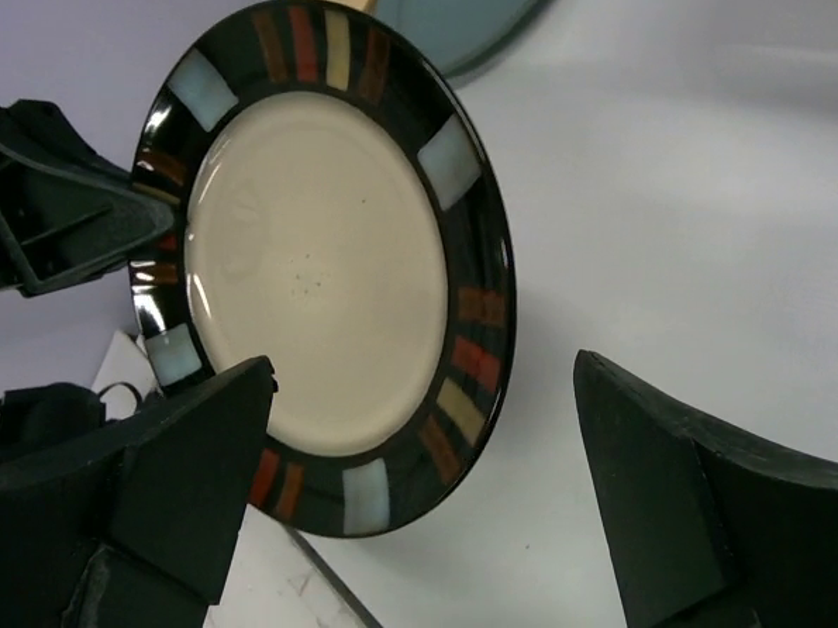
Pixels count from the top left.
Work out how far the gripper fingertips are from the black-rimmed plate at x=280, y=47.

15.1 centimetres

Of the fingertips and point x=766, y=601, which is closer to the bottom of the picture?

point x=766, y=601

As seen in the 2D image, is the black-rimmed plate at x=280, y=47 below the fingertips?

no

